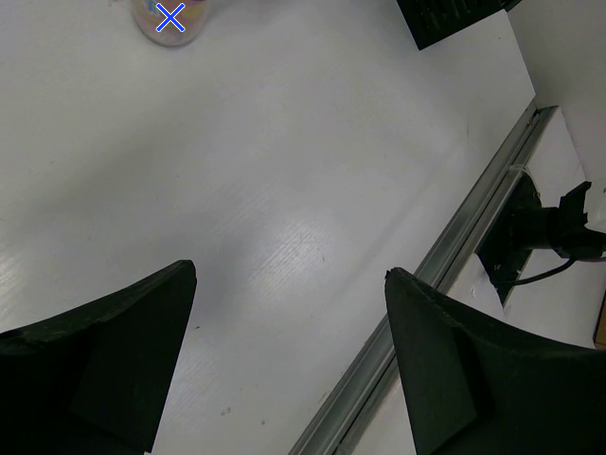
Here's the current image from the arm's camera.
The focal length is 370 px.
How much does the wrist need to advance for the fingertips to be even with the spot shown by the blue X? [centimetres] 19.3
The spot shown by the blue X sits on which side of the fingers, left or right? left
